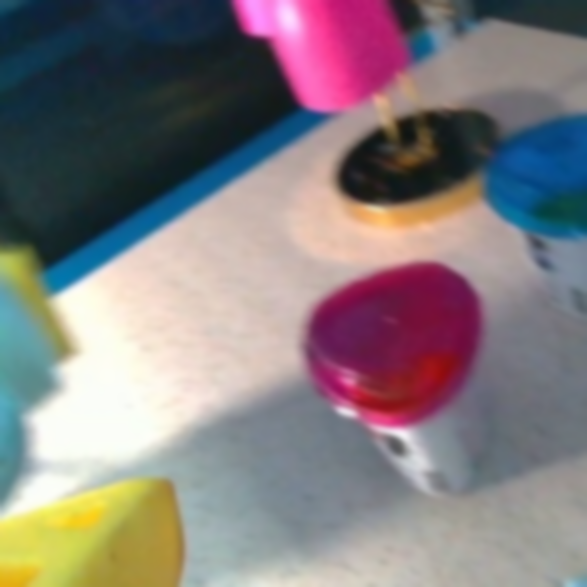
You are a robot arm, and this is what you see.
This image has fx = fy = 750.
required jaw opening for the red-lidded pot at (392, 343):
81 millimetres
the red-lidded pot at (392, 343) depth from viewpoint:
373 millimetres
